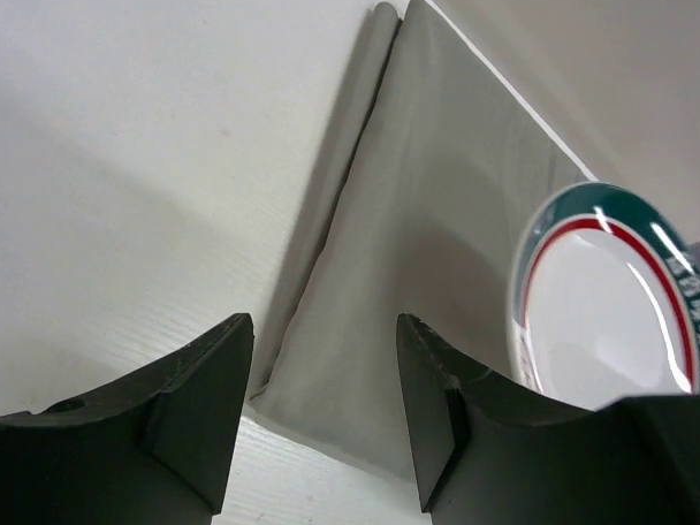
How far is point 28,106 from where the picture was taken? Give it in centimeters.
20.9
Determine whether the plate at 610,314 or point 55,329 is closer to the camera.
point 55,329
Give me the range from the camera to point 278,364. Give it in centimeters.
22.2
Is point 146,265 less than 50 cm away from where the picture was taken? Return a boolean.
True
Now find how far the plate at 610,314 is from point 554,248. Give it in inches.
2.7
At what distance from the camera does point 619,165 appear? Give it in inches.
23.5
